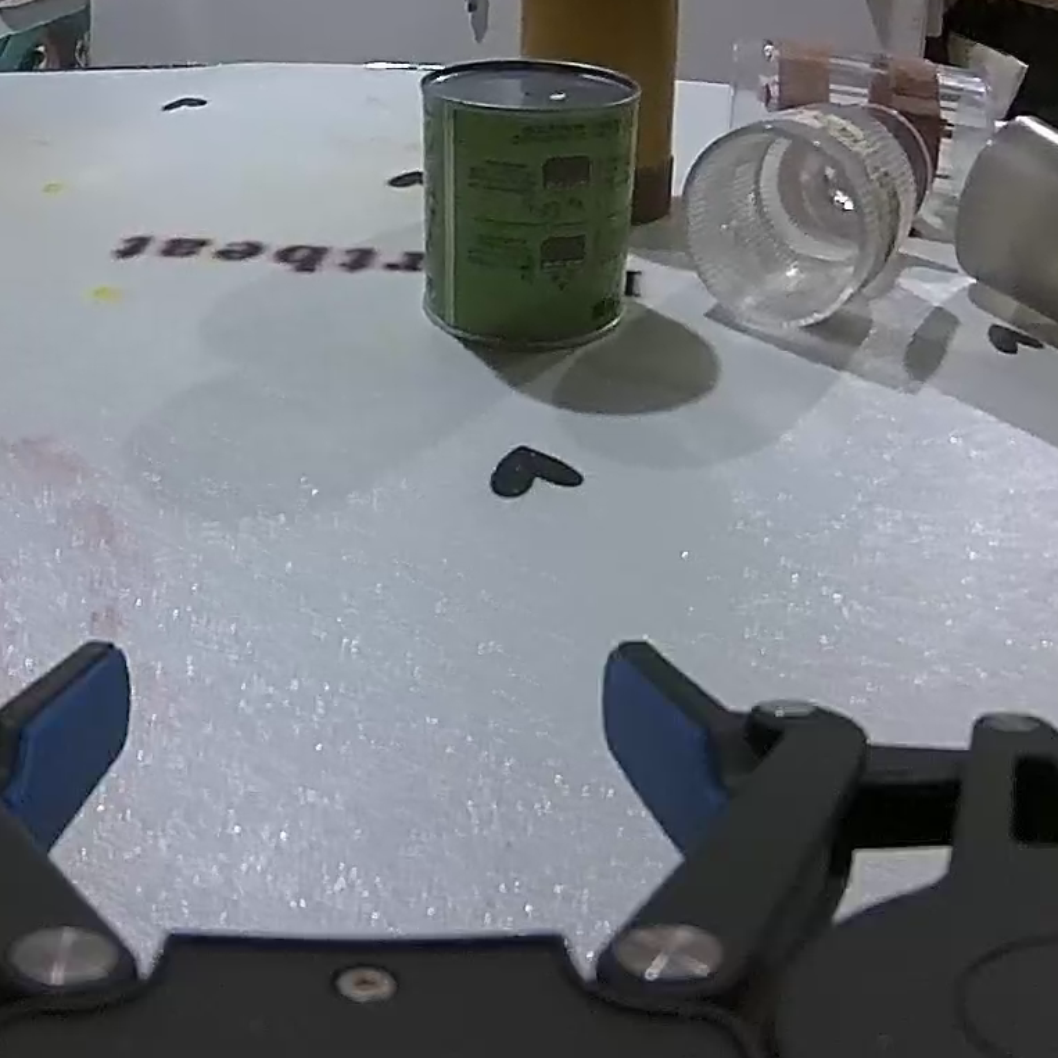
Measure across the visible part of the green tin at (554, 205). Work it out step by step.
Real span ≈ 6.9 cm
Endpoints: (423, 205), (631, 205)
Span in the image = 631 − 423 = 208 px
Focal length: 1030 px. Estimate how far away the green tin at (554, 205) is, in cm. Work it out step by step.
Depth = focal length × real span / span in the image = 1030 × 6.9 / 208 = 34.2 cm
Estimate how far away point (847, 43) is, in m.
1.13
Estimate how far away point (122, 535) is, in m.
0.26
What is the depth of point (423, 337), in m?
0.35
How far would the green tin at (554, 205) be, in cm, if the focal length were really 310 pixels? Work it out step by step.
Depth = focal length × real span / span in the image = 310 × 6.9 / 208 = 10.3 cm
